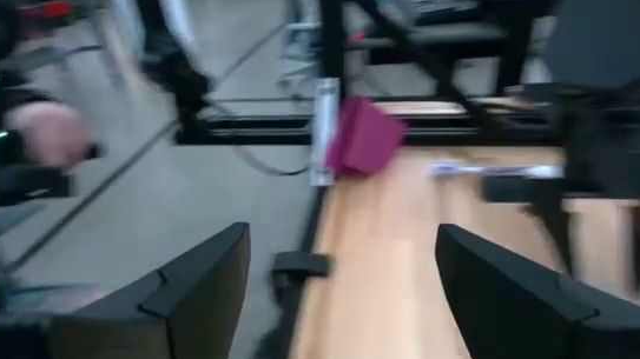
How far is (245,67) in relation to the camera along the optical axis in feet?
11.573

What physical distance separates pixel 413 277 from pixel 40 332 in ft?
1.177

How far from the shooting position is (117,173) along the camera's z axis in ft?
7.346

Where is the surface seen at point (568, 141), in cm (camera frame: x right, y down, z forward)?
(19.6, -3.0, 30.6)

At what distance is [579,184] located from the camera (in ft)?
0.978

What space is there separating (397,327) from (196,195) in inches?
71.29

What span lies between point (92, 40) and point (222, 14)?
178.0 cm

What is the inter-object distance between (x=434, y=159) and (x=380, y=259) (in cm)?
20.8

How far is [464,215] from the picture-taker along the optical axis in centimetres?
43.4

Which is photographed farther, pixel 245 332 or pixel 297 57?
pixel 297 57

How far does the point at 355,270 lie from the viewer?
37.8 cm

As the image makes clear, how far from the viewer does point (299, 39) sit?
289.6 centimetres

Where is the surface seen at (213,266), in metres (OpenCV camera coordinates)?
(-0.021, 0.018, 0.077)

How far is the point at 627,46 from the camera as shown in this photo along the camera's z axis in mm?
223

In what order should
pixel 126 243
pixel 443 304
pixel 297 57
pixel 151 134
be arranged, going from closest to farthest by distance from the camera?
pixel 443 304, pixel 126 243, pixel 151 134, pixel 297 57

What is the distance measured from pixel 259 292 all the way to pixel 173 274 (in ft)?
4.708

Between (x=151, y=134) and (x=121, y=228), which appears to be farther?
(x=151, y=134)

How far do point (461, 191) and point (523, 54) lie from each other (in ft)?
1.829

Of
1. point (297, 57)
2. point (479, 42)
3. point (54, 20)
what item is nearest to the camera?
point (479, 42)

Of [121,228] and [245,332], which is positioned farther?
[121,228]

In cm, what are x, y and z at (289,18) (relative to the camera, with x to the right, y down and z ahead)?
(-23.1, -121.4, 284.6)

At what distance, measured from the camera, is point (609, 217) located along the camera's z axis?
1.360ft

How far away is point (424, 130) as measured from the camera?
57.5 cm
